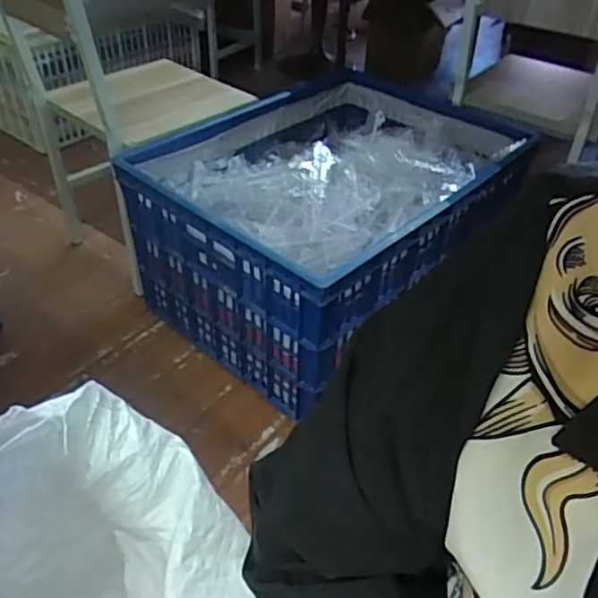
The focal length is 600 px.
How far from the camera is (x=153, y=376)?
136.4 centimetres

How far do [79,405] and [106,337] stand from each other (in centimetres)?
91.9

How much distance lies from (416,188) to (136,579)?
876 millimetres

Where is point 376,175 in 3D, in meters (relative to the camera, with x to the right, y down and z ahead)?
(0.159, -0.254, 1.234)

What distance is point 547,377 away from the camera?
0.683ft

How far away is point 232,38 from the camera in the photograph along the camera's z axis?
2.134 metres

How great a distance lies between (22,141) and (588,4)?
5.702 ft

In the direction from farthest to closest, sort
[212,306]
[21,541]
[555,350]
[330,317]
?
[212,306] > [330,317] > [21,541] > [555,350]

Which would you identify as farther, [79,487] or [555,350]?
[79,487]

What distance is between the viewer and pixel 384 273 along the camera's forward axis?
1.139 meters

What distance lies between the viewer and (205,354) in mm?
1405

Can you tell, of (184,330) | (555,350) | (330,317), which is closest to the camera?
(555,350)

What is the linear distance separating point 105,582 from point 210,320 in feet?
2.329

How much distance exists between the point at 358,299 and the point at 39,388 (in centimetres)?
75.5

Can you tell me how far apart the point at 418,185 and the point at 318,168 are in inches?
8.15

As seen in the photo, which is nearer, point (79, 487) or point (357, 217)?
point (79, 487)

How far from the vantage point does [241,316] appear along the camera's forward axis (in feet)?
4.015

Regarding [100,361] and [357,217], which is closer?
[357,217]

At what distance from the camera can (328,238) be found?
1098 millimetres

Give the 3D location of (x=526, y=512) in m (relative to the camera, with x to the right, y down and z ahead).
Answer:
(0.080, 0.075, 0.212)

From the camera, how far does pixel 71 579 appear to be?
637 mm

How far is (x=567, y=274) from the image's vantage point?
205 millimetres

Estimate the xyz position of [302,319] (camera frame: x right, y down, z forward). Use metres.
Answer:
(0.006, 0.036, 1.074)
